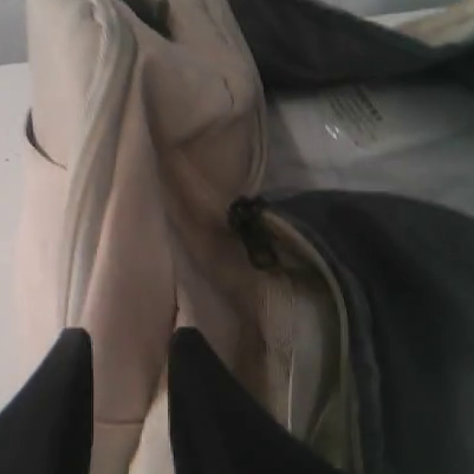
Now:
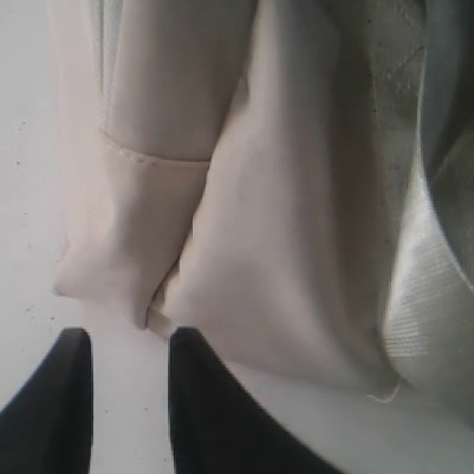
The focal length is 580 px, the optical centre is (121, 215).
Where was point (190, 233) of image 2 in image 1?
out of view
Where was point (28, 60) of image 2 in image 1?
out of view
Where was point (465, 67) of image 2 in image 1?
[325, 357]
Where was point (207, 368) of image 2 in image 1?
on the gripper
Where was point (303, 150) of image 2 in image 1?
hidden
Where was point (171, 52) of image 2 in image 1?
[115, 350]
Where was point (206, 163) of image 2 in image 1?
[140, 425]
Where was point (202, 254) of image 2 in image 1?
out of view
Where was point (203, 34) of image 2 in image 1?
[138, 338]
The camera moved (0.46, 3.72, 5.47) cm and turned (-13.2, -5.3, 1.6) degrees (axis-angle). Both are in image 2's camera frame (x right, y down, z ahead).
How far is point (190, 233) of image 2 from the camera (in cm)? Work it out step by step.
Match in image 1: out of view, so can't triangulate
Depth ~ 16.7 cm
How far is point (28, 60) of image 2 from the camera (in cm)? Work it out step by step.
Match in image 1: out of view, so can't triangulate
Depth ~ 36.2 cm
